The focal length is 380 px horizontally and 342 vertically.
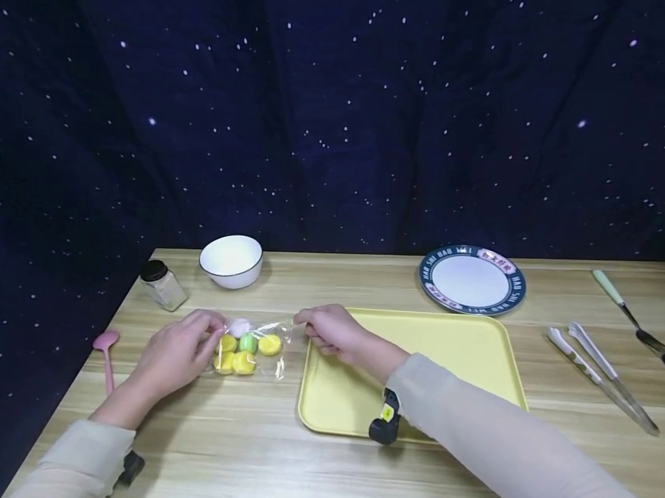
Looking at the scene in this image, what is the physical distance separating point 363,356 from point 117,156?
0.52 metres

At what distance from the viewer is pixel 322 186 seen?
2.040 ft

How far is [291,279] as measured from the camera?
71.5 centimetres

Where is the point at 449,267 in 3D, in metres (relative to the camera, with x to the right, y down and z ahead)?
(0.216, 0.039, 0.707)

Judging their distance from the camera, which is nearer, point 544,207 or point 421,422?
point 421,422

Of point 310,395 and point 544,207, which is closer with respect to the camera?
point 310,395

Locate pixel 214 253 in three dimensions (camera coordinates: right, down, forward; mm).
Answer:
(-216, 10, 682)

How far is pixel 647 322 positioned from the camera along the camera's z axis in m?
0.61

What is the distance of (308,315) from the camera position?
52.8cm

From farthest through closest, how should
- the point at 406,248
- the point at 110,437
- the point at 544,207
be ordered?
the point at 406,248 → the point at 544,207 → the point at 110,437

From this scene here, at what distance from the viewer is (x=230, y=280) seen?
2.233ft

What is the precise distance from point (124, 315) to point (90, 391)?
153 millimetres

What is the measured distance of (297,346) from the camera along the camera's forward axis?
23.16 inches

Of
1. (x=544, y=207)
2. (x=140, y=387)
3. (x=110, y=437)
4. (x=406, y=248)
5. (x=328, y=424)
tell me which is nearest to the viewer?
(x=110, y=437)

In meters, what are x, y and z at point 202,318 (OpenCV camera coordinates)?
(-0.181, 0.108, 0.518)

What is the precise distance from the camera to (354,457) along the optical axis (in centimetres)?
47.8

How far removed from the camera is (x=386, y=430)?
43.6 centimetres

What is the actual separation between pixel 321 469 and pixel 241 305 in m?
0.31

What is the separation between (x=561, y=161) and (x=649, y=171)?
12.0cm

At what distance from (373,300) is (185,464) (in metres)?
0.38

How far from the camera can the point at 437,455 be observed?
476 mm

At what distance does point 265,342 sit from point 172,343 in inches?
5.83

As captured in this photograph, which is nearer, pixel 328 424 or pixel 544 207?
pixel 328 424
